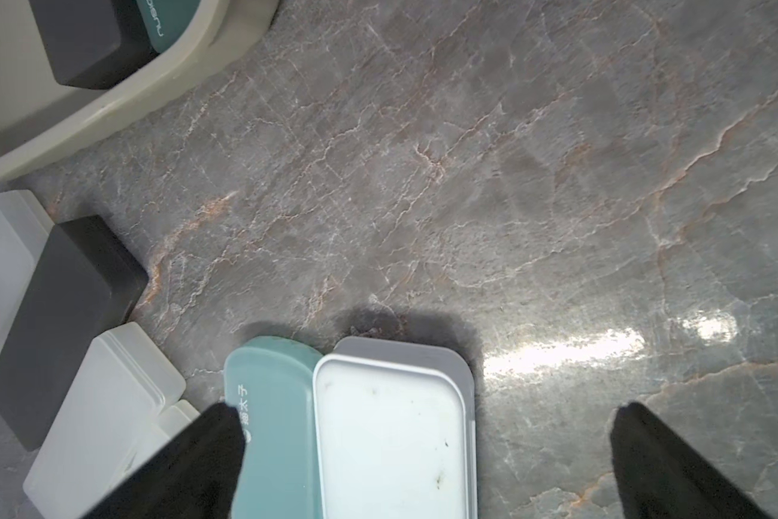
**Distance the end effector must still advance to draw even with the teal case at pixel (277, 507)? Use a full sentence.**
Along the gripper's pointing direction, the teal case at pixel (277, 507) lies ahead of the fingertips by 86 mm.

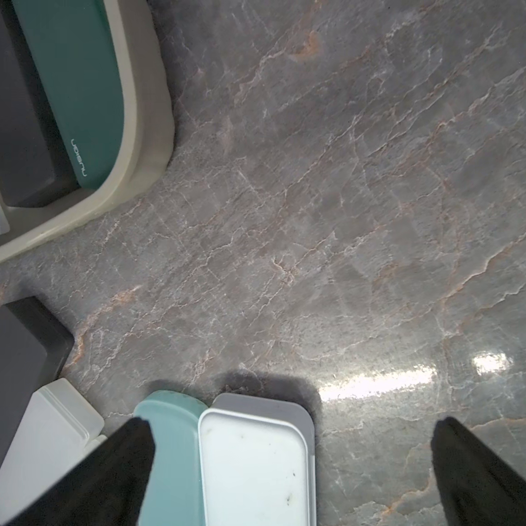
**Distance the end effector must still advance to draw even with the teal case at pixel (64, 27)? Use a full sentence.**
Along the gripper's pointing direction, the teal case at pixel (64, 27) lies ahead of the fingertips by 193 mm.

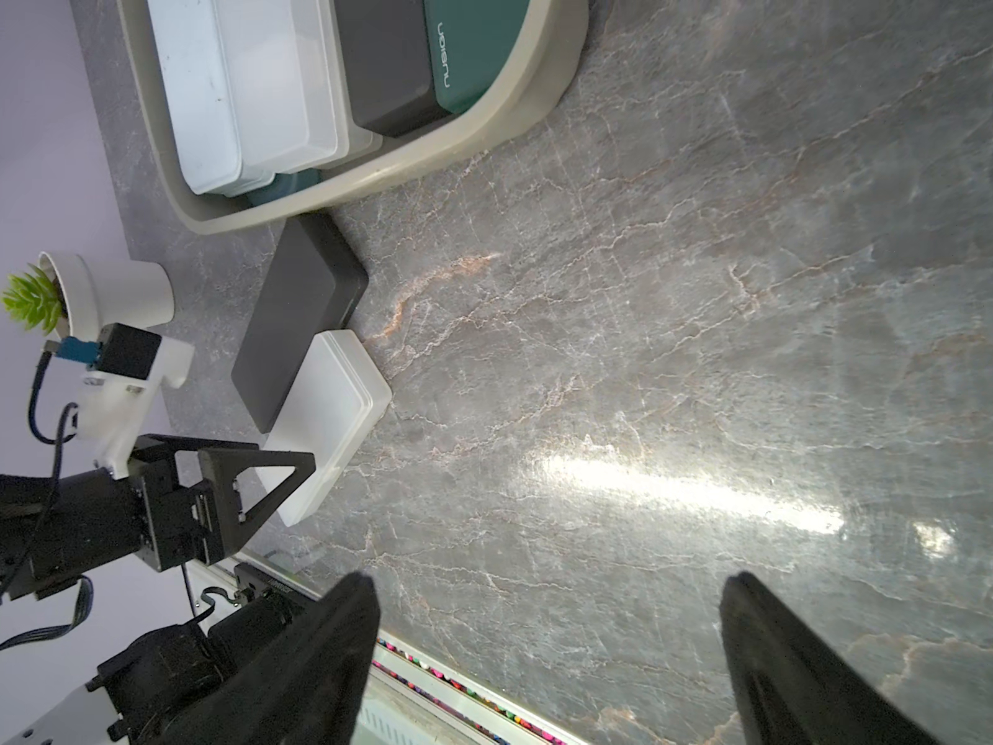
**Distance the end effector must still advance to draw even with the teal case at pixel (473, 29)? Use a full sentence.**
Along the gripper's pointing direction, the teal case at pixel (473, 29) lies ahead of the fingertips by 173 mm.

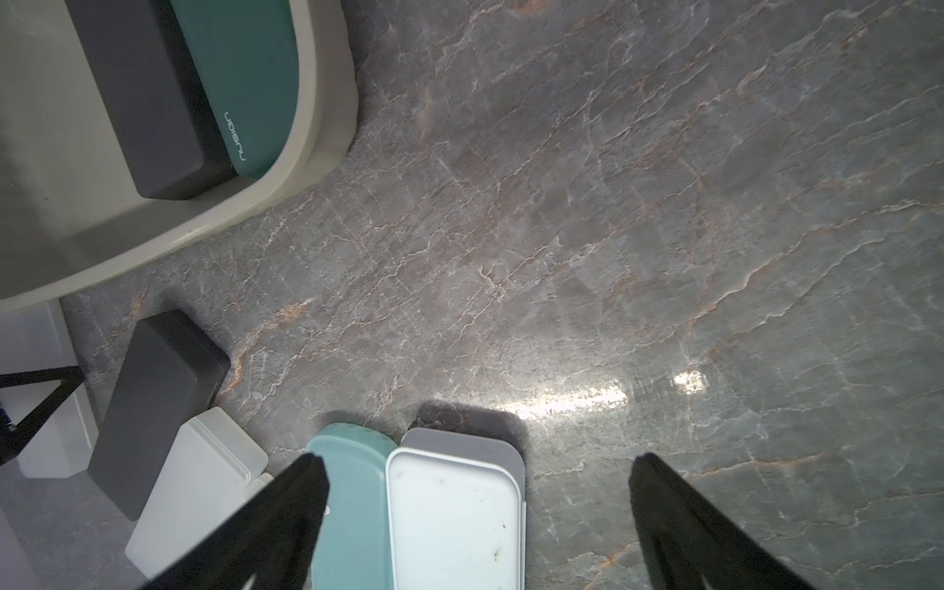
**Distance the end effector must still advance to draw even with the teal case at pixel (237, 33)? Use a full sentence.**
Along the gripper's pointing direction, the teal case at pixel (237, 33) lies ahead of the fingertips by 154 mm.

